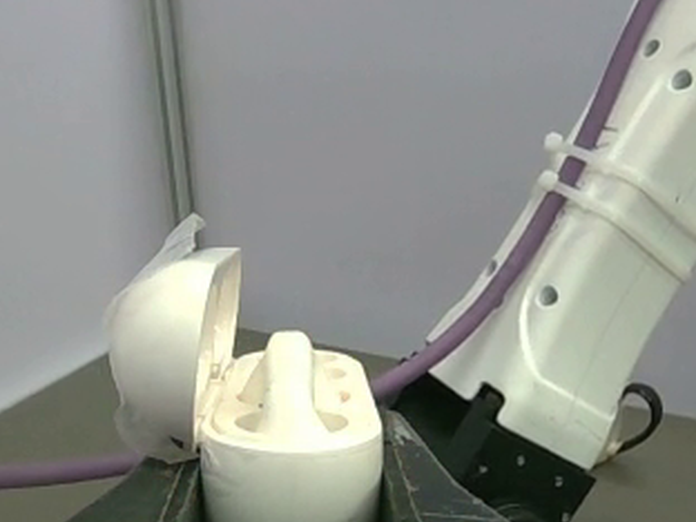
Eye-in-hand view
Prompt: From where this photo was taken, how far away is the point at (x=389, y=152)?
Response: 0.938 metres

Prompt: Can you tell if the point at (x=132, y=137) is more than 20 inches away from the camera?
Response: yes

